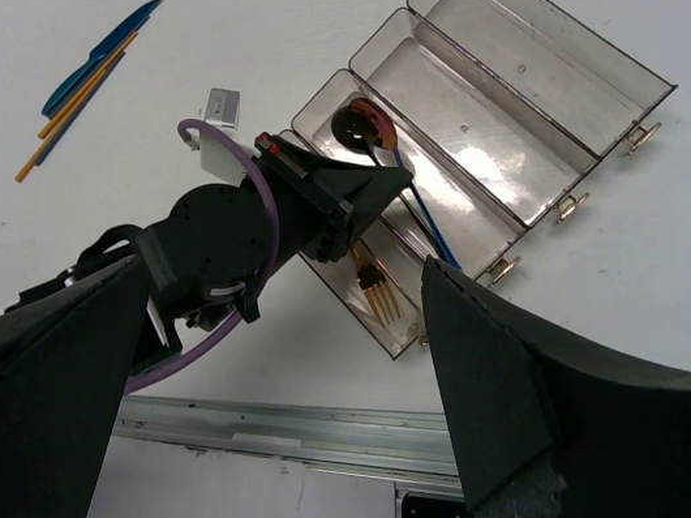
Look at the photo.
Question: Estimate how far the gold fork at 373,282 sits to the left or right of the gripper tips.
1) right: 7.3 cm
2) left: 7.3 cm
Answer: 1

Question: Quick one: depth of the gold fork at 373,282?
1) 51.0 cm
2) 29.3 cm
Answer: 1

